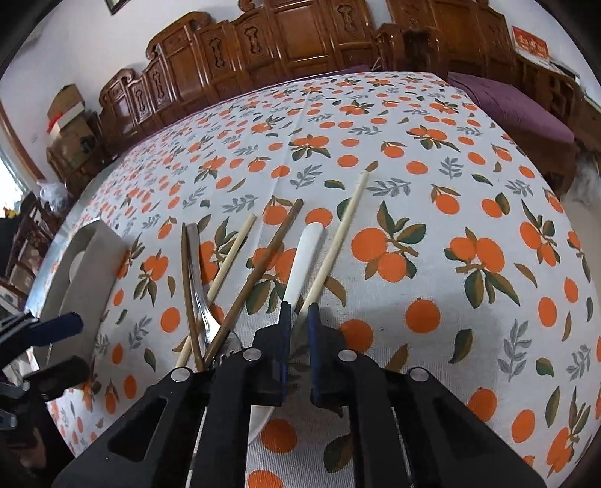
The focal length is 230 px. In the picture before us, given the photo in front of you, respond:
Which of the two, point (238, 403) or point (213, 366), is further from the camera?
point (213, 366)

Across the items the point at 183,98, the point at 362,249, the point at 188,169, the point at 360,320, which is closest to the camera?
the point at 360,320

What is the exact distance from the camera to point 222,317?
0.485 ft

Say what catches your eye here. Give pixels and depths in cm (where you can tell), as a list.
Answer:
- white spoon [305, 255]: 15.4 cm
- grey tray [94, 247]

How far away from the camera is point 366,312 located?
0.125 meters

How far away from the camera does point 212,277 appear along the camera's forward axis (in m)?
0.170

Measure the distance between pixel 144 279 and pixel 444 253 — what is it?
0.260 metres

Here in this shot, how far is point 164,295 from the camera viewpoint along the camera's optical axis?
0.174 meters

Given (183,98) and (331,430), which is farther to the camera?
(183,98)

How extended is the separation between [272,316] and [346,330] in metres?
0.046

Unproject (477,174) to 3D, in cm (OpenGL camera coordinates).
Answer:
(16.5, 7.3, -15.8)

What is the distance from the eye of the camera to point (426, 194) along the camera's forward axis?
6.35 inches

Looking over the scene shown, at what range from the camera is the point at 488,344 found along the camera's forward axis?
3.54 inches

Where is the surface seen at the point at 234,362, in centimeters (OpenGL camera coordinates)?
(-2.3, -3.8, -7.3)

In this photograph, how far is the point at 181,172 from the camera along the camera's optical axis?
307 mm

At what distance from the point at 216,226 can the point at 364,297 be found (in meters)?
0.145

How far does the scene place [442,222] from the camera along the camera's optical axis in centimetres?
14.3

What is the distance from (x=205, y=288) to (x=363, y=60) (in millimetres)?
1177
